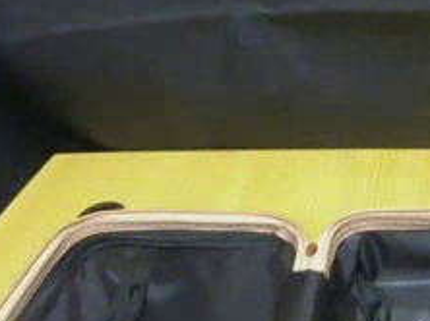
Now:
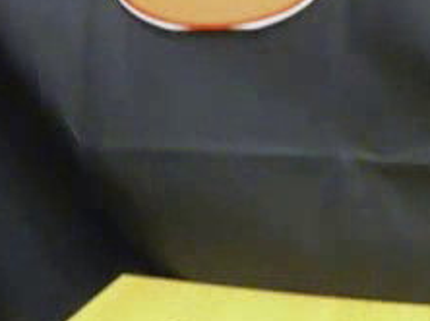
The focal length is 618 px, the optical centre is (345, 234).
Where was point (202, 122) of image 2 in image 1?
[93, 3]
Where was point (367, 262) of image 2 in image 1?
[277, 117]
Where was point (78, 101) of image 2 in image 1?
out of view
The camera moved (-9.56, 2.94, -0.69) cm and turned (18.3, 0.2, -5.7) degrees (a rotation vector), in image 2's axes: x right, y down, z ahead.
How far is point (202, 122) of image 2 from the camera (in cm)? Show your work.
Match in image 1: (93, 3)
Lens distortion: too large to triangulate
Estimated depth: about 65.0 cm
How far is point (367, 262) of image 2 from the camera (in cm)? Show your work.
Match in image 1: (277, 117)
Lens distortion: too large to triangulate
Estimated depth: about 68.1 cm
